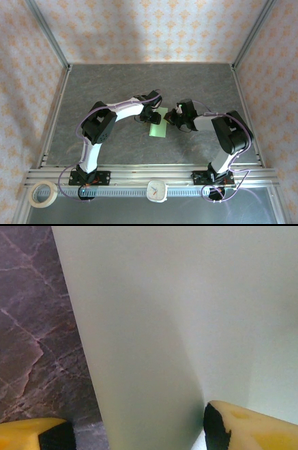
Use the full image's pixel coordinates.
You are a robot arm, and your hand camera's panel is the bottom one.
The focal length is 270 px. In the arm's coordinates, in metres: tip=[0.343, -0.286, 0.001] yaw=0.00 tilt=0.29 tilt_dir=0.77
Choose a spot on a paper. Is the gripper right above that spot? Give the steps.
Paper: pixel (198, 287)
Where the gripper would land: (130, 415)
Offset right in the image ≈ 0.021 m
Offset up in the image ≈ 0.044 m
Image right, in the arm's axes = (cos(yaw), sin(yaw)) = (cos(0.00), sin(0.00)) = (1.000, 0.000)
Image up, in the arm's axes = (-sin(yaw), cos(yaw)) = (0.000, 1.000)
Move = offset right * image right + offset up * image up = 0.021 * (1.000, 0.000) + 0.044 * (0.000, 1.000) = (0.021, 0.044) m
New position = tip + move = (0.343, -0.286) + (0.021, 0.044) = (0.364, -0.242) m
Distance to move = sqrt(0.021^2 + 0.044^2) = 0.049 m
Lined up (within 0.02 m)? 0.049 >= 0.02, so no
